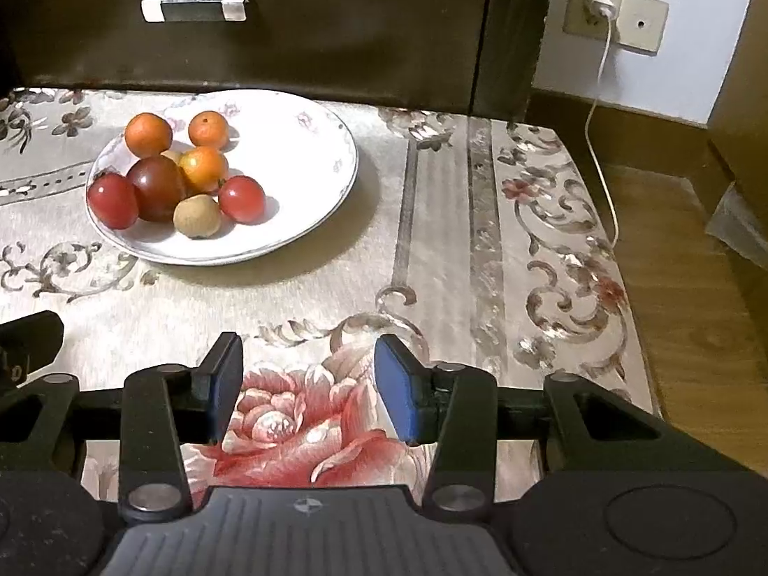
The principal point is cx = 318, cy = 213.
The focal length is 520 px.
Give the wall socket's coordinates in the camera frame, in cm, with axes x right, y up, z backward.
=> [50.6, 30.9, -62.5]
